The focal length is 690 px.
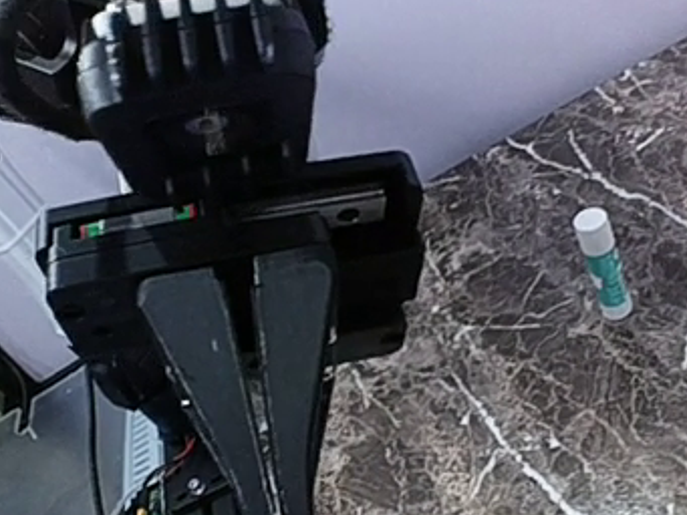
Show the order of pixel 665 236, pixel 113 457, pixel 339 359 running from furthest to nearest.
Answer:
1. pixel 113 457
2. pixel 665 236
3. pixel 339 359

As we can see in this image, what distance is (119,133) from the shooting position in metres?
0.114

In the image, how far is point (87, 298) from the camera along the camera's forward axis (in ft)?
0.517

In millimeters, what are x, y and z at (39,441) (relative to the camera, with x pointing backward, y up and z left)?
(-710, -205, 344)

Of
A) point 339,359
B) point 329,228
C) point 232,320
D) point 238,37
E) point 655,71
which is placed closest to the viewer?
point 238,37

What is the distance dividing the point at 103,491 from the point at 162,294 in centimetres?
51.8

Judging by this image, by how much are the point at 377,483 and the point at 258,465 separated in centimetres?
34.4

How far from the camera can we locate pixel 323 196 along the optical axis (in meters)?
0.176

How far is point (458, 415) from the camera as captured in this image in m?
0.480

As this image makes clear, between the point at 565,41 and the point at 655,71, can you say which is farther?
the point at 565,41

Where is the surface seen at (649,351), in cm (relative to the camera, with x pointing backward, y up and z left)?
(-44.1, -6.2, -21.1)

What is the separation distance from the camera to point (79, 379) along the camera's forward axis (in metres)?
0.762

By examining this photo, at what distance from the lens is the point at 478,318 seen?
1.782 feet

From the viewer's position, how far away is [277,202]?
0.172 meters

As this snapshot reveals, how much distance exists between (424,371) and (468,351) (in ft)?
0.124

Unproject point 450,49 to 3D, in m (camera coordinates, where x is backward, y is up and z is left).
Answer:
(-0.704, 0.221, -0.113)

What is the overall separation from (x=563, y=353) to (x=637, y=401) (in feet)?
0.242

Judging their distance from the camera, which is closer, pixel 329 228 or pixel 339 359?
pixel 329 228

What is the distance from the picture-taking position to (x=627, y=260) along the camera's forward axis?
51.2cm

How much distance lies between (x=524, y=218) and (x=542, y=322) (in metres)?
0.132

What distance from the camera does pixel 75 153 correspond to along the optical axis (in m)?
0.648

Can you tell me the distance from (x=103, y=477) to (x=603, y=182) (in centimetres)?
54.0

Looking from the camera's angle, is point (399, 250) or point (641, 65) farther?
point (641, 65)
